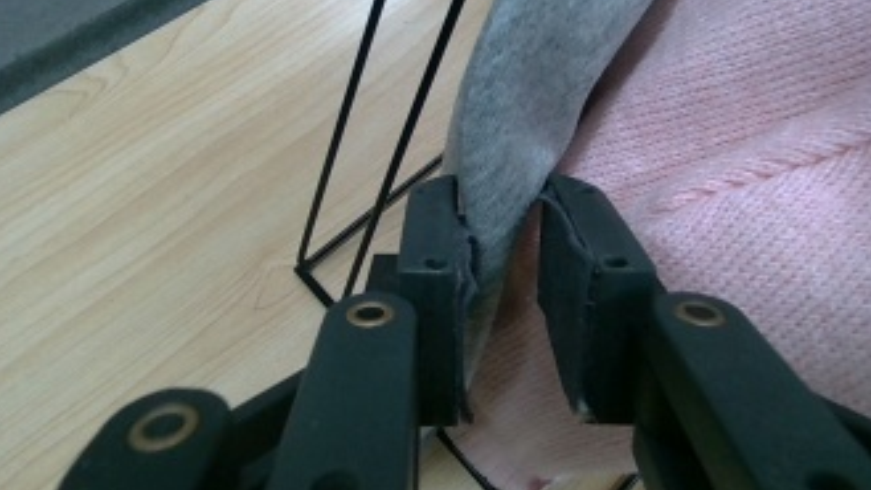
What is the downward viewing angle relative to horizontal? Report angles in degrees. 65°
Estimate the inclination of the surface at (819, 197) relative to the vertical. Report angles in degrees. 66°
